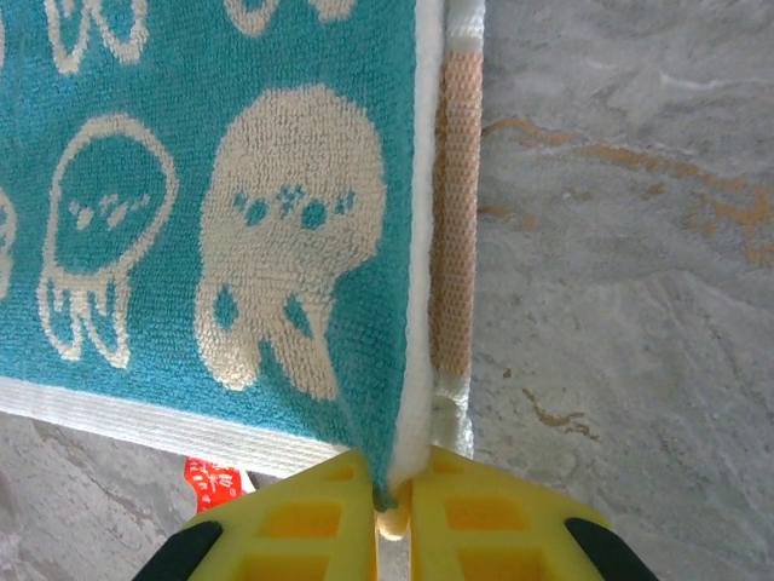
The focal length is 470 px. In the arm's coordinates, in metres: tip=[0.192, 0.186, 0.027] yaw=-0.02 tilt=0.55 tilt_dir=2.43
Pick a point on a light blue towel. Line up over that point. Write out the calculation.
Light blue towel: at (215, 160)
Spot straight below the gripper: (421, 441)
Gap right in the image ~ -0.044 m
Gap up in the image ~ 0.064 m
Image right, in the arm's axes = (cos(yaw), sin(yaw)) = (cos(-0.02), sin(-0.02)) = (1.000, -0.020)
Image up, in the arm's axes = (-sin(yaw), cos(yaw)) = (0.020, 1.000)
Move = gap right * image right + gap up * image up = -0.044 * (1.000, -0.020) + 0.064 * (0.020, 1.000) = (-0.043, 0.065) m
Goal = tip + move = (0.192, 0.186) + (-0.043, 0.065) = (0.149, 0.251) m
Distance to move = sqrt((-0.043)**2 + 0.065**2) = 0.078 m
Already lined up (within 0.02 m)? 0.078 >= 0.02, so no
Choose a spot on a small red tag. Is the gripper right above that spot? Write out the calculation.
Small red tag: at (215, 483)
Spot straight below the gripper: (421, 441)
Gap right in the image ~ -0.057 m
Gap up in the image ~ -0.018 m
Image right, in the arm's axes = (cos(yaw), sin(yaw)) = (cos(-0.02), sin(-0.02)) = (1.000, -0.020)
Image up, in the arm's axes = (-sin(yaw), cos(yaw)) = (0.020, 1.000)
Move = gap right * image right + gap up * image up = -0.057 * (1.000, -0.020) + (-0.018) * (0.020, 1.000) = (-0.057, -0.017) m
Goal = tip + move = (0.192, 0.186) + (-0.057, -0.017) = (0.135, 0.169) m
Distance to move = sqrt((-0.057)**2 + (-0.017)**2) = 0.059 m
Lined up (within 0.02 m)? 0.059 >= 0.02, so no
